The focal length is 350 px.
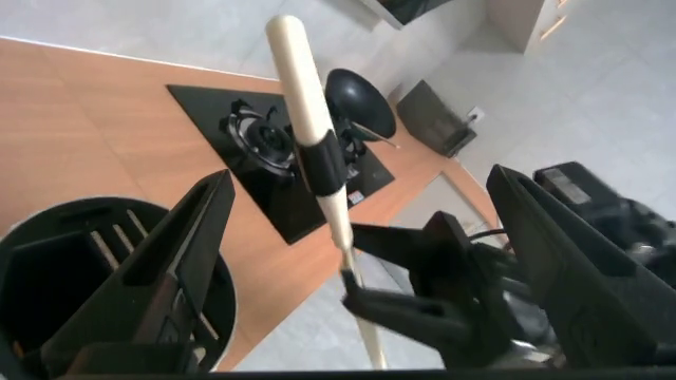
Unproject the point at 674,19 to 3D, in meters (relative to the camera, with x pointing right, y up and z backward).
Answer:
(1.381, 0.704, -1.399)

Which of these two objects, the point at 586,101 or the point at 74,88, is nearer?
the point at 74,88

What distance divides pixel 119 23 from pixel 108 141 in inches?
8.61

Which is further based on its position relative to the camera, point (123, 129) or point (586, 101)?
point (586, 101)

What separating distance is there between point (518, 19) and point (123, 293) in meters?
1.633

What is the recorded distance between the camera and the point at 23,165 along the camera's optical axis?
0.379 m

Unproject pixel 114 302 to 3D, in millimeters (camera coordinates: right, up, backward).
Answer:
(-47, -23, -72)

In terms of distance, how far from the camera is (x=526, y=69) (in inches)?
64.77

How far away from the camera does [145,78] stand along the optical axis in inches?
23.44

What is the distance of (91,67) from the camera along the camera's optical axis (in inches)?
20.94

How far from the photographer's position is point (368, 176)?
0.973 metres

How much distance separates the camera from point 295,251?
1.910 feet

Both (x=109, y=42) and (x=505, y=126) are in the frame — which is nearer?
(x=109, y=42)

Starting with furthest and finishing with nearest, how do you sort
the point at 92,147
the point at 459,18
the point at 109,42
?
the point at 459,18 → the point at 109,42 → the point at 92,147

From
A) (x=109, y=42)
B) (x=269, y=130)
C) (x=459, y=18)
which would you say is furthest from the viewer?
(x=459, y=18)

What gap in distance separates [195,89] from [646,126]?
6.022 ft

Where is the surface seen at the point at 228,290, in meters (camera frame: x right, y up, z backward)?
(-0.083, -0.076, -0.263)

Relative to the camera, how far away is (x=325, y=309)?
159.4 cm

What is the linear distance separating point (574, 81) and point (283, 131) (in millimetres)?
1508

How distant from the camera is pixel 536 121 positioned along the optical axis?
166.7 centimetres

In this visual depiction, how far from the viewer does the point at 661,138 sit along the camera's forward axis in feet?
4.864

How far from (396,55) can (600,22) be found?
958mm

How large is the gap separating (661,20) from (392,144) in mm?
1252
